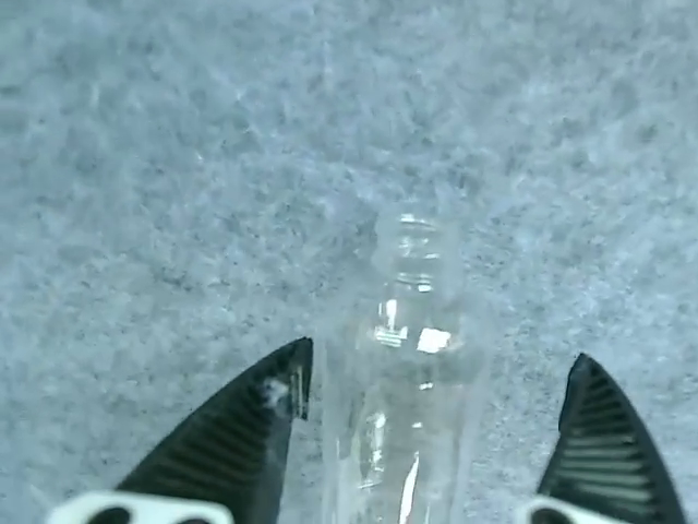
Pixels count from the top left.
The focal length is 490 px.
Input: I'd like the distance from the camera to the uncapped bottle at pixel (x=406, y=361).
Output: 137 millimeters.
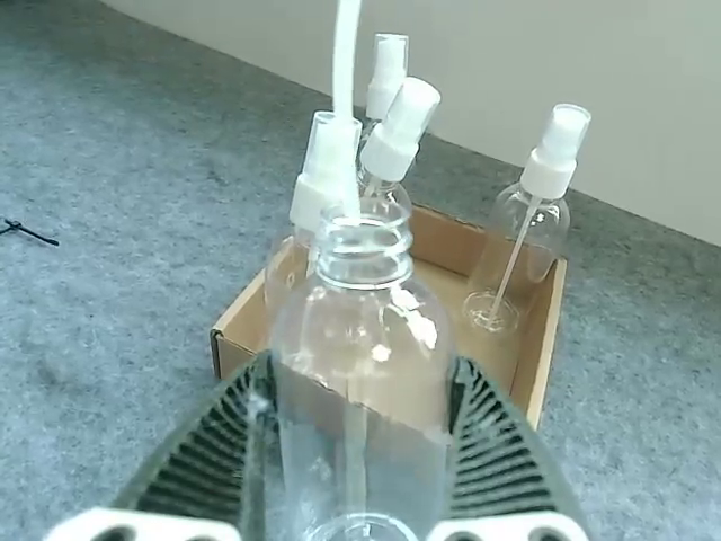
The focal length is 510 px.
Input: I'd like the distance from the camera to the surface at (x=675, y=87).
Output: 379 millimeters.
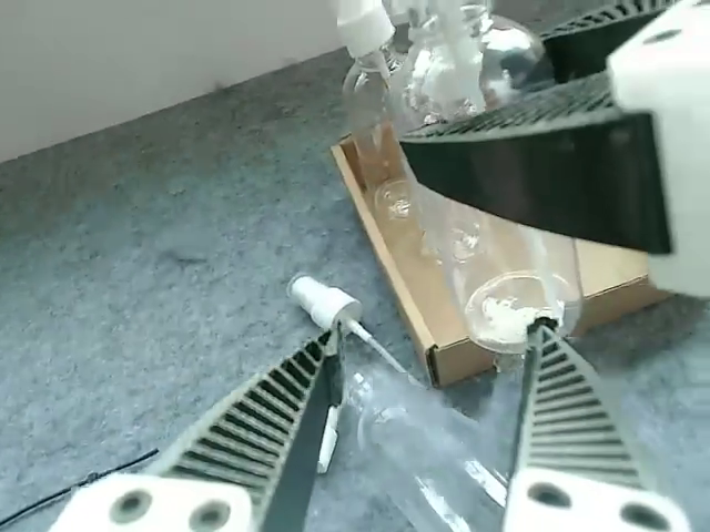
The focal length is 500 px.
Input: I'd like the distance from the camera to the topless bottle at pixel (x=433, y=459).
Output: 222 millimeters.
